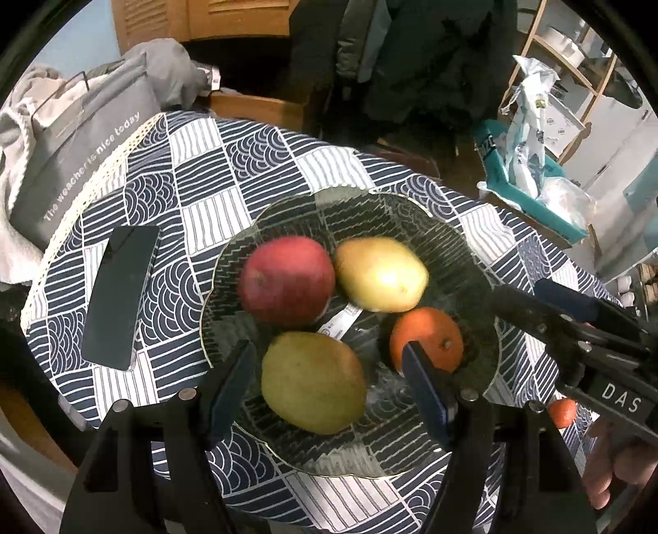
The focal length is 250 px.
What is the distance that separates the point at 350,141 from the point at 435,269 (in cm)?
58.6

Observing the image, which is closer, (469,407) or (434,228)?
(469,407)

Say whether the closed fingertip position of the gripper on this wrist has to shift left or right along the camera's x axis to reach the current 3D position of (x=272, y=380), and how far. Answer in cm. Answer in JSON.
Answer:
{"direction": "left", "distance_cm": 3.5}

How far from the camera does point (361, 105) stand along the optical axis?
416 mm

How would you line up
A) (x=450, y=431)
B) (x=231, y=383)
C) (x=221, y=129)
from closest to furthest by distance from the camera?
(x=450, y=431) < (x=231, y=383) < (x=221, y=129)

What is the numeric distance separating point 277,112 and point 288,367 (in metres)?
0.702

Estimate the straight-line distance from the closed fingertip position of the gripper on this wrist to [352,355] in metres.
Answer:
0.040

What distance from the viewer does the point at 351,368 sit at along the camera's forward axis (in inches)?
6.02

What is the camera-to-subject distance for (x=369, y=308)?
7.68 inches

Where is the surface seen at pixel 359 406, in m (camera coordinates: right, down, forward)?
(0.021, 0.084, 0.148)

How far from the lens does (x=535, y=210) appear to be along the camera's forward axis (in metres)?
0.385

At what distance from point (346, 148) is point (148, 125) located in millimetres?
310

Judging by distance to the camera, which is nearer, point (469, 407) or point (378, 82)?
point (469, 407)

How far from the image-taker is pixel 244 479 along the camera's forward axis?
0.470ft

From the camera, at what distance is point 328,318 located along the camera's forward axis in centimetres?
22.4

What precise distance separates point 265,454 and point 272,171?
0.284 metres

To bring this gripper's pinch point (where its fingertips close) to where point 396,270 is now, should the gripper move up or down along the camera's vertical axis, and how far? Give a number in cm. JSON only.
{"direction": "up", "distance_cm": 4.0}

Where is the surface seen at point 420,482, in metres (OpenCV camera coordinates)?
(0.083, 0.182, 0.156)

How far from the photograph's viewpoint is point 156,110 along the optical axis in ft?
0.960

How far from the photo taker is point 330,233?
25.7 cm

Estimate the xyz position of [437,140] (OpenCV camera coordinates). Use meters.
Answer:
(0.318, -0.394, 0.599)

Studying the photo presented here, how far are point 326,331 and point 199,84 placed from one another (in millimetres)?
697

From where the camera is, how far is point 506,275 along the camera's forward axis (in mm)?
241

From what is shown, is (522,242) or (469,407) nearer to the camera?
(469,407)

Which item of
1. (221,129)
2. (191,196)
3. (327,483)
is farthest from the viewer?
(221,129)

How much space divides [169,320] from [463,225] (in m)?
0.327

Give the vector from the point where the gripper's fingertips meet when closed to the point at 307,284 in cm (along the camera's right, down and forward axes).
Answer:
(-1.3, -2.9, 4.1)
